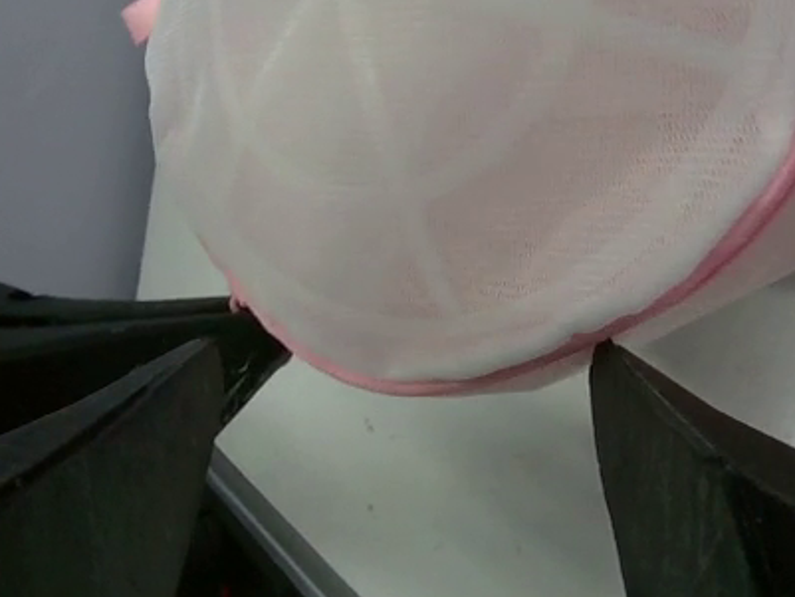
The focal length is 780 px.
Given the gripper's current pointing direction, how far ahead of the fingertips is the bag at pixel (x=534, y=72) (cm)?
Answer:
2
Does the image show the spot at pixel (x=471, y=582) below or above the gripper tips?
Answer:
below
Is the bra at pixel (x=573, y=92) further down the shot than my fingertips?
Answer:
no
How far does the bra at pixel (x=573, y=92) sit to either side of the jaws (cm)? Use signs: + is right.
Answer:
3
